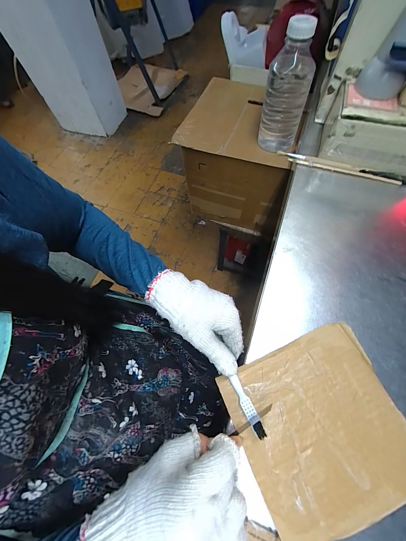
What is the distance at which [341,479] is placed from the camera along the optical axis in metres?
0.219

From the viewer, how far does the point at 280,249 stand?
0.343m

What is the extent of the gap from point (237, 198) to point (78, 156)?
1656mm

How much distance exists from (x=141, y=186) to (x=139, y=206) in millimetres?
176

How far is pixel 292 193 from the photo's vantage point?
0.391 meters

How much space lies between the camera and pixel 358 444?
0.230 metres

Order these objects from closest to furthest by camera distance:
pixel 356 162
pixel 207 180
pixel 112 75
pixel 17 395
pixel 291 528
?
1. pixel 17 395
2. pixel 291 528
3. pixel 356 162
4. pixel 207 180
5. pixel 112 75

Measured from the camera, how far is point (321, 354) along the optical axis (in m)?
0.270

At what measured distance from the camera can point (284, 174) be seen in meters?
0.539

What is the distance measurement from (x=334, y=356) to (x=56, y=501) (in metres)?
0.361

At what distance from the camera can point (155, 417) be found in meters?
0.293

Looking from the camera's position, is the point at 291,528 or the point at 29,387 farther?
the point at 291,528

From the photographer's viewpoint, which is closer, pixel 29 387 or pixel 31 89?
pixel 29 387

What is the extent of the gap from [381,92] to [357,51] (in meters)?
0.081

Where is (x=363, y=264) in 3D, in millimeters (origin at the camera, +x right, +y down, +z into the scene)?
(245, -10, 330)

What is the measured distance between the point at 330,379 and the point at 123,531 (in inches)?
9.59

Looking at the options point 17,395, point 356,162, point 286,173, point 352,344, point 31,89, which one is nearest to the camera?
point 17,395

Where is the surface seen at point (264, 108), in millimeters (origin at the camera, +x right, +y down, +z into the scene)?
(147, -390, 519)

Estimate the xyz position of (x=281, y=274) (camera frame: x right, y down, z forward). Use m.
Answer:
(0.117, 0.006, 0.324)

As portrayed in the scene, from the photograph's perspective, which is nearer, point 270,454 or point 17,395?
point 17,395

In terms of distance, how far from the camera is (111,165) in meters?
1.631

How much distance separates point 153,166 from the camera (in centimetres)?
161.7
